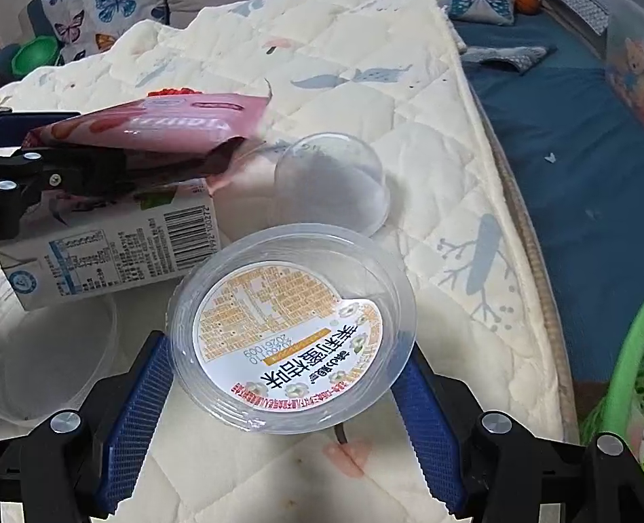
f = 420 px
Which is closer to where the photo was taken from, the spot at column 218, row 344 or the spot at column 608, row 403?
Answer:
spot at column 218, row 344
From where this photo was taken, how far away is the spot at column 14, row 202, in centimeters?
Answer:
10.7
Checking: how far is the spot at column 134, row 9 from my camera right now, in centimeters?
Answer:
125.6
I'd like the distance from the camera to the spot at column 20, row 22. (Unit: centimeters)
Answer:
140.9
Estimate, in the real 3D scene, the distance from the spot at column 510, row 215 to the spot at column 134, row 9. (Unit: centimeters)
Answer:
161.4
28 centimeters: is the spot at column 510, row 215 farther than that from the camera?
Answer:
no
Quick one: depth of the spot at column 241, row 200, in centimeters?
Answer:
23.5
